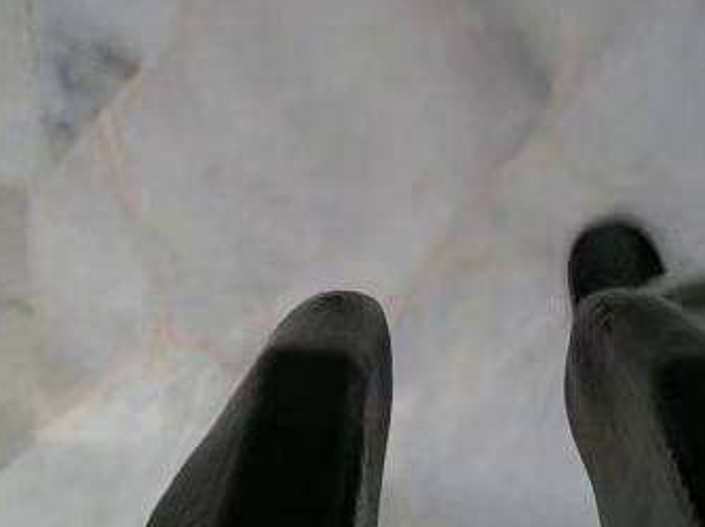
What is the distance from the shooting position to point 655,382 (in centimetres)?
7.3

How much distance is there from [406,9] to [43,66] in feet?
1.069

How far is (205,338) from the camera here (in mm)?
735

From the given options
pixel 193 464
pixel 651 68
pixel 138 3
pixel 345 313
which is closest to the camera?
pixel 193 464

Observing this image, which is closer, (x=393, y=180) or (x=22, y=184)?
(x=393, y=180)

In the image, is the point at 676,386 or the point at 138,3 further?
the point at 138,3

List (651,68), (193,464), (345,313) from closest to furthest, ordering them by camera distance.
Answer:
1. (193,464)
2. (345,313)
3. (651,68)

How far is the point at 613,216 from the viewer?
63.5cm

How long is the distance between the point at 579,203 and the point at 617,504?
1.916 feet

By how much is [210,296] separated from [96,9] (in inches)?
10.44

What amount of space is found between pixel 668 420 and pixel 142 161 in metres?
0.713

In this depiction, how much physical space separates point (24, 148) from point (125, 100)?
10.8 cm

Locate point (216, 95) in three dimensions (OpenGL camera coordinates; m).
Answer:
(-0.112, 0.139, -0.722)

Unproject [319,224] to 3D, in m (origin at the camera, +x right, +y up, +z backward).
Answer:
(-0.025, 0.032, -0.701)

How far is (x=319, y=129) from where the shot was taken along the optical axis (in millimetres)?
697

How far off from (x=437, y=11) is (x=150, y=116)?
0.258m

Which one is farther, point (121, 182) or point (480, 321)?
point (121, 182)

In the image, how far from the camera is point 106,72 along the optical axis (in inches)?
29.47

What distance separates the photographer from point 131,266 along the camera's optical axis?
0.752m

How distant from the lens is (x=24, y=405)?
2.601 feet

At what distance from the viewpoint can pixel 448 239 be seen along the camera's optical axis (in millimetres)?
671

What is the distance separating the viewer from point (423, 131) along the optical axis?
26.49 inches

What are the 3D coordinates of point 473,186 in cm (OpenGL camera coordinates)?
(9.5, 6.0, -66.3)
